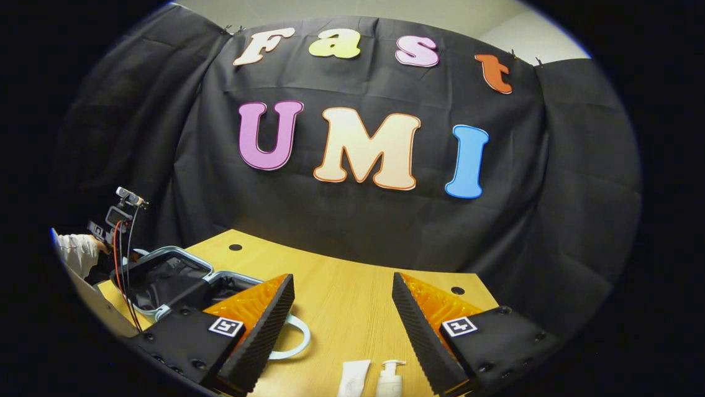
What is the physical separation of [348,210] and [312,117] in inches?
17.67

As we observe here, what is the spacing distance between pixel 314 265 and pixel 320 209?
255 mm

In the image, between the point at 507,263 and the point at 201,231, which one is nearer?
the point at 507,263

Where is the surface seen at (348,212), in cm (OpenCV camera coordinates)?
(-1.7, 6.1, 78.4)

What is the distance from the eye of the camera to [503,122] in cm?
63.2

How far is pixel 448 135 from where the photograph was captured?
0.69m

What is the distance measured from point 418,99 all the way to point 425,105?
0.144 ft

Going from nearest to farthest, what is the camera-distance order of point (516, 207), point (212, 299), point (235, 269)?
1. point (212, 299)
2. point (235, 269)
3. point (516, 207)

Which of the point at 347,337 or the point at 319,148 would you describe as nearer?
the point at 347,337

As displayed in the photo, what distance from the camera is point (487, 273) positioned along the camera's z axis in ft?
2.40

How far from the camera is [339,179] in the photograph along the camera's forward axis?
76.0 centimetres

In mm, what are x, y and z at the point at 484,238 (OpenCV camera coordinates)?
(574, 201, 717)

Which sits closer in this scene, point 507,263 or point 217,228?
point 507,263

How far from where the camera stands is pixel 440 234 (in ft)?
2.44

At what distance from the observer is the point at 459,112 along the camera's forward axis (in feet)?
2.21

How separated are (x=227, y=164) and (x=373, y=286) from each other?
867 millimetres

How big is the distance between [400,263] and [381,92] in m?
0.81

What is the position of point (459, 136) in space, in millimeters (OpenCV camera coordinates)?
(431, -276, 684)

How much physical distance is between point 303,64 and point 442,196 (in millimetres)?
901

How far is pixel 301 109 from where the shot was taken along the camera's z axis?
72.7 centimetres

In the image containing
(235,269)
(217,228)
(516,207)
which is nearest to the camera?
(235,269)

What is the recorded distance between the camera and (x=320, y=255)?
0.80 meters

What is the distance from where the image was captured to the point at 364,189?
76.1cm
